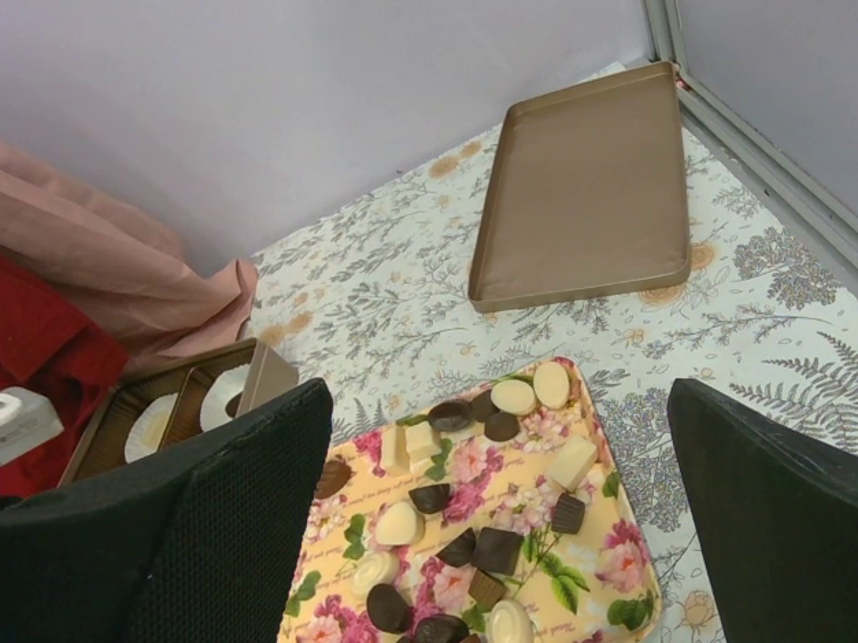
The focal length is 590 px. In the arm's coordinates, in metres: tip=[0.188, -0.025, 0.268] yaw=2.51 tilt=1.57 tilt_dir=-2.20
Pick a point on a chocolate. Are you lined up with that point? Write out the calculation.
Chocolate: at (496, 550)
Where the gripper would land if lowered vertically: (673, 625)
Gap right in the picture ≈ -0.102 m
Gap up in the picture ≈ 0.050 m
Picture right, in the arm's axes = (cos(yaw), sin(yaw)) = (cos(2.51), sin(2.51)) = (-0.807, 0.590)
Picture up, in the arm's axes = (-sin(yaw), cos(yaw)) = (-0.590, -0.807)
Move = gap right * picture right + gap up * picture up = -0.102 * (-0.807, 0.590) + 0.050 * (-0.590, -0.807) = (0.053, -0.101) m
Goal = tip + move = (0.188, -0.025) + (0.053, -0.101) = (0.241, -0.126) m
Distance to move = sqrt(0.053^2 + (-0.101)^2) = 0.114 m
Lined up (within 0.02 m)? 0.114 >= 0.02, so no
